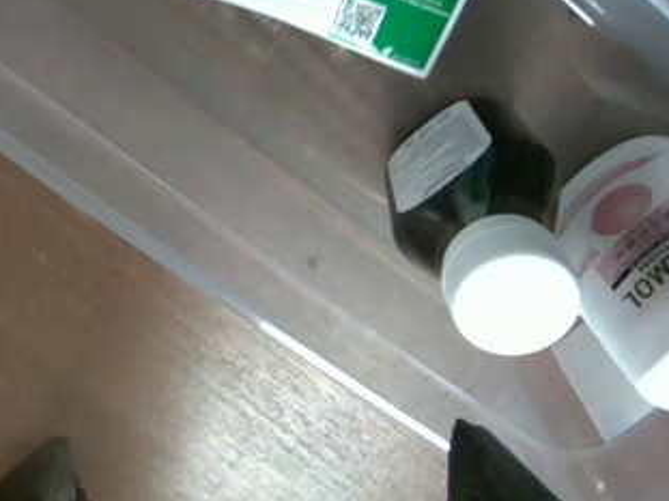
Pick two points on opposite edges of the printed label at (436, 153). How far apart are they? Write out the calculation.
Actual span ≈ 3.4 cm
Edge pixels: (391, 189), (478, 121)
Span in pixels = √((478 - 391)² + (189 - 121)²) = 110 px
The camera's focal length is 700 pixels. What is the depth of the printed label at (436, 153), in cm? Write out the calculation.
Distance from the camera = focal length × actual span / span in pixels = 700 × 3.4 / 110 = 21.6 cm
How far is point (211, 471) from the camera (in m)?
0.344
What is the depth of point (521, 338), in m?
0.167
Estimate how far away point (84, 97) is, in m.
0.274
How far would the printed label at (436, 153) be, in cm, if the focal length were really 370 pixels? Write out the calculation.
Distance from the camera = focal length × actual span / span in pixels = 370 × 3.4 / 110 = 11.4 cm
